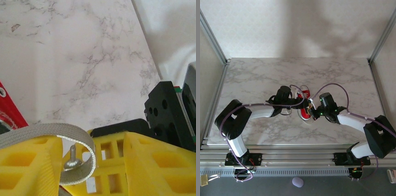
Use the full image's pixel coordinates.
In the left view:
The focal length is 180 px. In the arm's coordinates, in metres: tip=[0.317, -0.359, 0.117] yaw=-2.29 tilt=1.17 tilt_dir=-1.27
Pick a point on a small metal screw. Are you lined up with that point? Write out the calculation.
Small metal screw: at (70, 161)
Going straight down, the gripper lands at: (93, 141)
Offset right in the picture ≈ 0.008 m (as if seen from straight overhead; perspective puts the point's pixel left of the landing spot)
Offset up in the picture ≈ -0.010 m
Picture right, in the arm's axes = (cos(yaw), sin(yaw)) = (cos(-2.29), sin(-2.29)) = (-0.659, -0.752)
Picture up, in the arm's axes = (-sin(yaw), cos(yaw)) = (0.752, -0.659)
Move = offset right × picture right + offset up × picture up = 0.008 × (-0.659, -0.752) + (-0.010) × (0.752, -0.659) = (-0.013, 0.001) m
Goal = tip + move = (0.317, -0.359) + (-0.013, 0.001) = (0.304, -0.358) m
Distance to move = √((-0.013)² + 0.001²) = 0.013 m
Lined up (within 0.02 m)? 0.013 < 0.02, so yes
